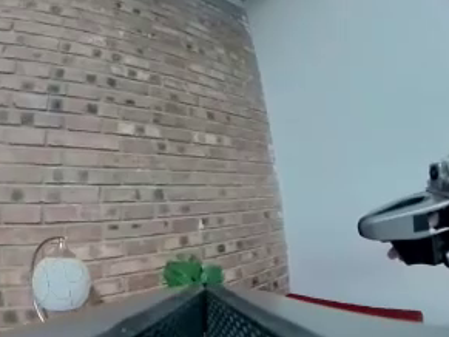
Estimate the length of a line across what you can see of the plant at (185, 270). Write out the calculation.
Real span ~ 19.1 cm
Endpoints: (162, 272), (221, 268)
Apparent span = sqrt((221 - 162)**2 + (272 - 268)**2) = 59 px
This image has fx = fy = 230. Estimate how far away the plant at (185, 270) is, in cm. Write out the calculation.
Depth = focal length * real span / apparent span = 230 * 19.1 / 59 = 74.5 cm
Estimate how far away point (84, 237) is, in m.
0.663
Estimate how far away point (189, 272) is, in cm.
68.4
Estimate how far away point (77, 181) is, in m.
0.690
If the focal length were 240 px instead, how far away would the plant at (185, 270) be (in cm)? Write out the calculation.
Depth = focal length * real span / apparent span = 240 * 19.1 / 59 = 77.7 cm
